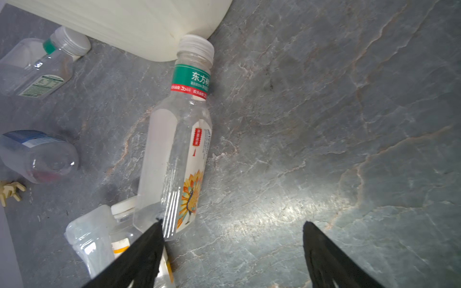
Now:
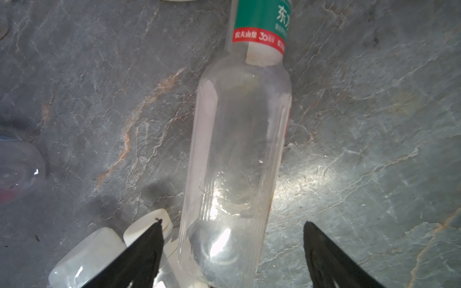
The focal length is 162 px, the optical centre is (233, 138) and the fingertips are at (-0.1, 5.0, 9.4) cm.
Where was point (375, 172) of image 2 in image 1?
[278, 178]
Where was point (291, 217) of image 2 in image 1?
[224, 209]
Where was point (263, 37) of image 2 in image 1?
[183, 89]
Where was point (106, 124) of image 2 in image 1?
[115, 134]
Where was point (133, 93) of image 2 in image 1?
[132, 115]
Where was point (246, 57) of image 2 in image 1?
[174, 99]
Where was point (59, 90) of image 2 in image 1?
[93, 111]
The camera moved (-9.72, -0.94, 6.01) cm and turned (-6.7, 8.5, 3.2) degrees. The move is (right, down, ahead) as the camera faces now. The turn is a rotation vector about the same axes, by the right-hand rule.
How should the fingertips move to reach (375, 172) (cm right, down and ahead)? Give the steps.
In image 1: (278, 178)
Lens distortion: small
Corrected for the turn = (278, 178) rotated by (6.7, -8.5, -3.2) degrees = (254, 156)
Shift in x = 254 - 375 = -121 px
Pixels from centre = 254 - 233 = 21 px
Depth = (focal length · move right - pixels from centre · move ahead) / shift = (162 · (-9.72) - 21 · 6.01) / (-121) = (-1574.64 - 126.21) / (-121) = -1700.85 / (-121) = 14.1 cm
Right of the camera = (x - centre x) · depth / focal length = (375 - 233) · 14.1 / 162 = 12.4 cm
Down from the camera = (y - centre y) · depth / focal length = (172 - 138) · 14.1 / 162 = 3.0 cm
Offset = (right, down, depth) - fingertips = (12.4, 3.0, 14.1) - (-0.1, 5.0, 9.4) = (12.5, -2.0, 4.7) cm
Would closing now pinch that exact spot? no
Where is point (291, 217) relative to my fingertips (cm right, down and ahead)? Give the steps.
In image 1: (224, 209)
Lens distortion: small
Corrected for the turn = (224, 209) rotated by (6.7, -8.5, -3.2) degrees = (204, 189)
Shift in x = 204 - 291 = -87 px
Pixels from centre = 204 - 233 = -29 px
Depth = (focal length · move right - pixels from centre · move ahead) / shift = (162 · (-9.72) - (-29) · 6.01) / (-87) = (-1574.64 - (-174.29)) / (-87) = -1400.35 / (-87) = 16.1 cm
Right of the camera ≈ 5.8 cm
Down from the camera ≈ 7.4 cm
Offset = (right, down, depth) - fingertips = (5.8, 7.4, 16.1) - (-0.1, 5.0, 9.4) = (5.9, 2.4, 6.7) cm
Would closing now pinch that exact spot? no
